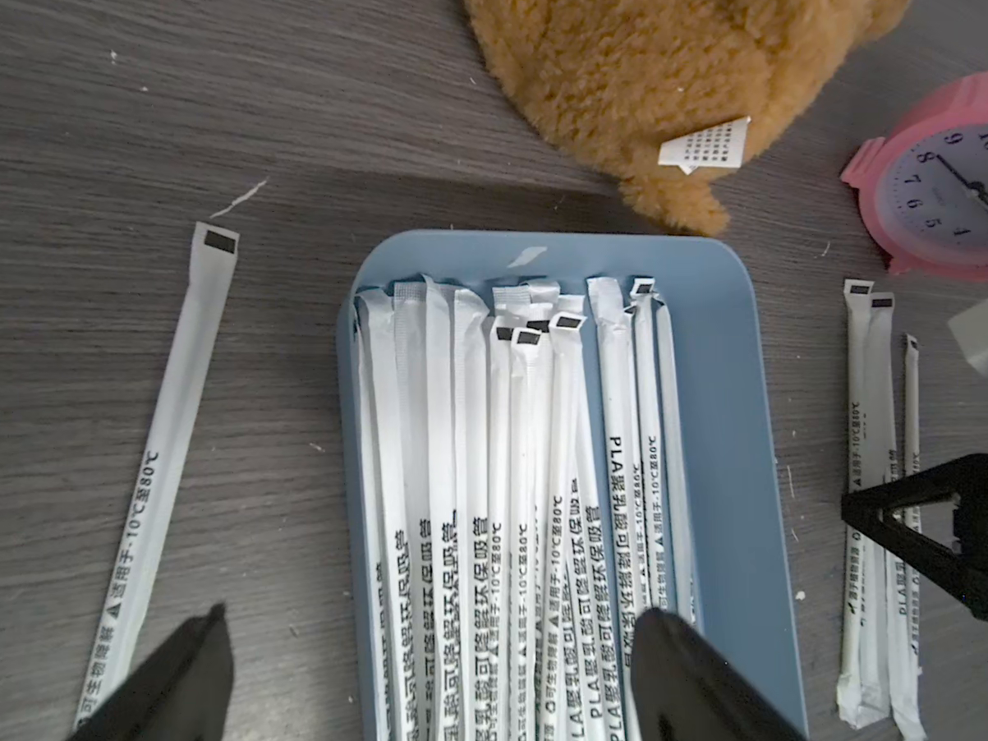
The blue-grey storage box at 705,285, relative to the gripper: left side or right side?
Right
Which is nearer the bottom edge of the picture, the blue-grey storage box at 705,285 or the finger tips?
The finger tips
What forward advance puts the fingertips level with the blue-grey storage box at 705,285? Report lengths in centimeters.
17.3cm
